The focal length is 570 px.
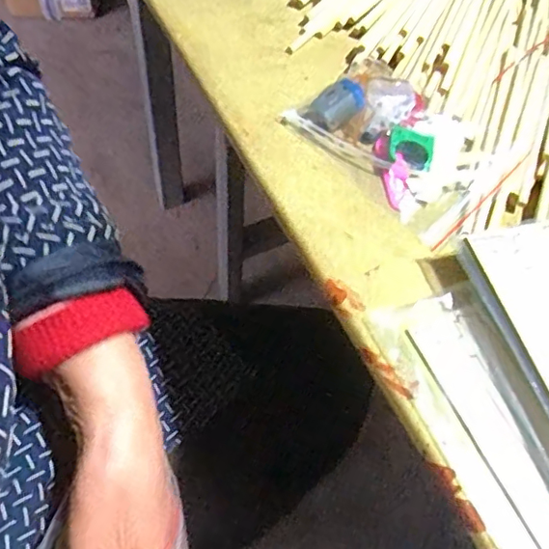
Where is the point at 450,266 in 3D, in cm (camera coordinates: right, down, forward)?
(8.6, -0.4, 27.6)

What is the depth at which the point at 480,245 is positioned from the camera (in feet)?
0.859

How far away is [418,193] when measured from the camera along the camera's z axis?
0.299 meters

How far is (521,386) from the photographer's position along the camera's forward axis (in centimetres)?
23.5

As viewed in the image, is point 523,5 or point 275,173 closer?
point 275,173

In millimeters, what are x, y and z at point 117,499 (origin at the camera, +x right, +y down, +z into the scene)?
(-74, 106, 270)

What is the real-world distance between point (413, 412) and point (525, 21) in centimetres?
28.1

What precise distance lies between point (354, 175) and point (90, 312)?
0.156 meters

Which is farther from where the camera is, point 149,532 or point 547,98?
point 547,98

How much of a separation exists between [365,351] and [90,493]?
5.75 inches

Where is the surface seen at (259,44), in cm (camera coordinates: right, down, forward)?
(-1.0, -14.9, 36.1)

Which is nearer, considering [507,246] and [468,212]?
[507,246]

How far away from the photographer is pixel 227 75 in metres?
0.340

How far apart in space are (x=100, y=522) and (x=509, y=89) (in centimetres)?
32.6

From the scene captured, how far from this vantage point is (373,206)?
0.970 feet

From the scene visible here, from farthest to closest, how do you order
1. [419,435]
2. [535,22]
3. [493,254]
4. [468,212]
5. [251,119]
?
1. [535,22]
2. [251,119]
3. [468,212]
4. [493,254]
5. [419,435]

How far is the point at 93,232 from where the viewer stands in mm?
301

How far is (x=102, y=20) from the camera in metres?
1.380

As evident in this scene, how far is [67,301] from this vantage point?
27.9 centimetres

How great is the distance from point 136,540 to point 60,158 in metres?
0.201

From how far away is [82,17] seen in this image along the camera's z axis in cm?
139.5

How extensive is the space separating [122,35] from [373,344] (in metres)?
1.392

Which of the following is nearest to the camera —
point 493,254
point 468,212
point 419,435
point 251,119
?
point 419,435
